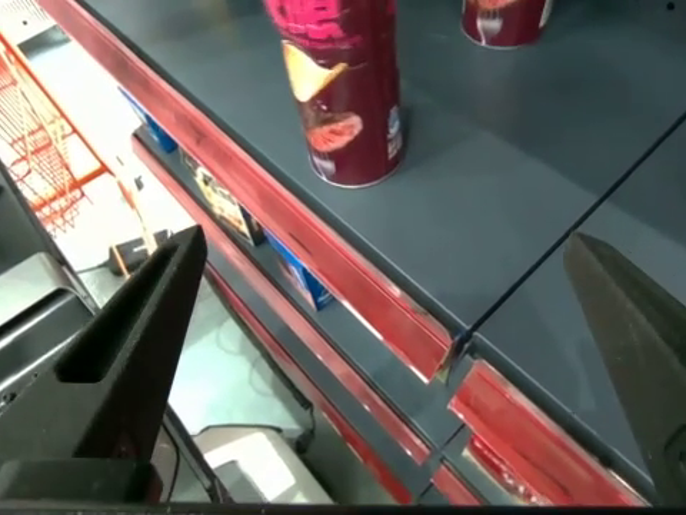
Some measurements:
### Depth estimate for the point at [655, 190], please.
11.4 in

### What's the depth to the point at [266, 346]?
46.9 in

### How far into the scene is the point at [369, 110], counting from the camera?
10.7 in

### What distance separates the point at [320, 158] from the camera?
12.1 in

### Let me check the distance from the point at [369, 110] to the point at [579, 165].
5.8 in

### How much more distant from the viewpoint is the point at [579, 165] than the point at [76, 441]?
9.4 in

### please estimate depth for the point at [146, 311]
3.6 in

